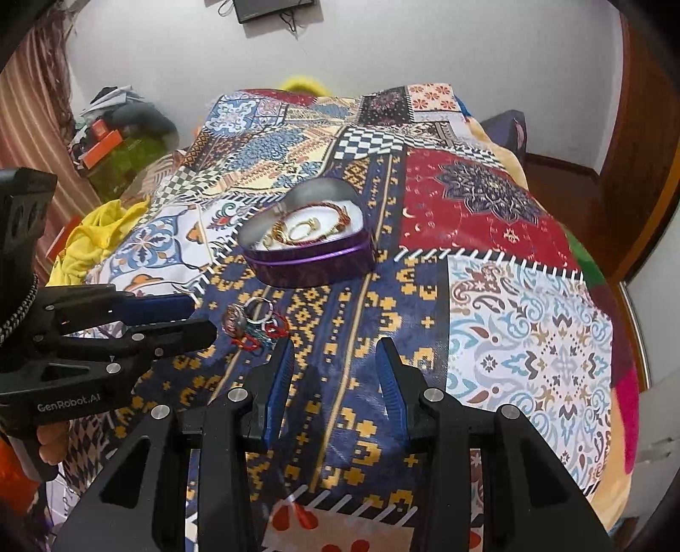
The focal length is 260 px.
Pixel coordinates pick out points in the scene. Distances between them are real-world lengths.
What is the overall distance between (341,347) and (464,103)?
154.4cm

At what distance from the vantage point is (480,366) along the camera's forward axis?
11.0 centimetres

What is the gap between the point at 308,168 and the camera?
296 mm

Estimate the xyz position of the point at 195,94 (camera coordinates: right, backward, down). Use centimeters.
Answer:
(-82.8, -113.9, -113.8)

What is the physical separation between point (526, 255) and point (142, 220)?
57.4cm

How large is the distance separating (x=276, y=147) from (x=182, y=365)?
0.312m

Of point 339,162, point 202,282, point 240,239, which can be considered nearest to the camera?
point 240,239

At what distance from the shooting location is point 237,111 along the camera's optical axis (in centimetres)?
54.9

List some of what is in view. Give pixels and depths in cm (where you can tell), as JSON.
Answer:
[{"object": "patchwork bedspread", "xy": [531, 339], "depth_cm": 10.9}, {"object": "purple heart-shaped tin", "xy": [310, 263], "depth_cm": 16.5}, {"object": "braided gold-brown bracelet", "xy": [335, 209]}]

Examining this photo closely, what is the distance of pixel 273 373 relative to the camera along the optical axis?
90mm

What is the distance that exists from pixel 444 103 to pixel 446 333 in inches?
26.30

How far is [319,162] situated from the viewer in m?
0.299

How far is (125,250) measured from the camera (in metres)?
0.213

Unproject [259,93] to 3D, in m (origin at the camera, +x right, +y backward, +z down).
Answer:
(-0.209, -0.604, -0.550)

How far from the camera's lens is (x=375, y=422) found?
0.364 ft

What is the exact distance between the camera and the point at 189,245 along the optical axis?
0.811ft

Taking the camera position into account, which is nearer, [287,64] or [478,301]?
[478,301]

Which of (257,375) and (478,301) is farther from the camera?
(478,301)
